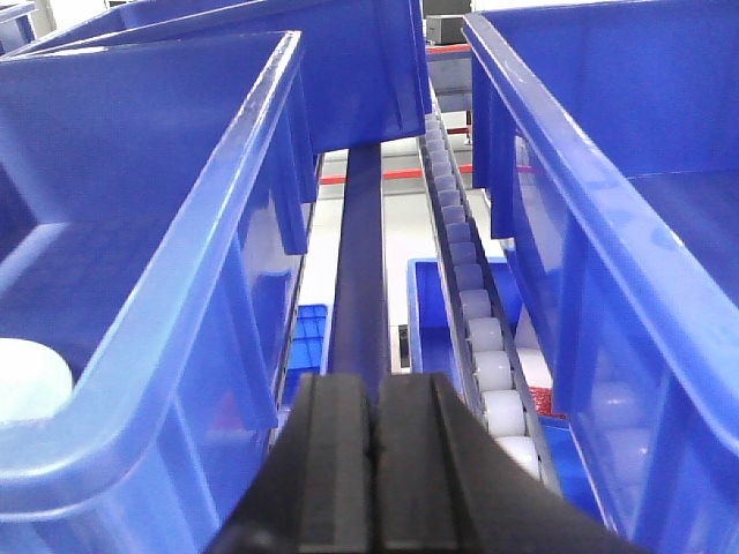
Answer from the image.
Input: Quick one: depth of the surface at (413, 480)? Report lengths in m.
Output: 0.082 m from the camera.
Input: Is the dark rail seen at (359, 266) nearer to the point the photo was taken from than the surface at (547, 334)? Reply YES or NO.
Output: NO
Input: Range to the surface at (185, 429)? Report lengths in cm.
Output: I'd say 19.3 cm.
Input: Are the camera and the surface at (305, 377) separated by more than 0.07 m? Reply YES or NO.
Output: YES
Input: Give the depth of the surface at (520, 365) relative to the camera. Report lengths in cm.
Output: 38.4 cm, roughly.
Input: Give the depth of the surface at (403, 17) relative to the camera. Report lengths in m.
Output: I'd say 0.578 m.
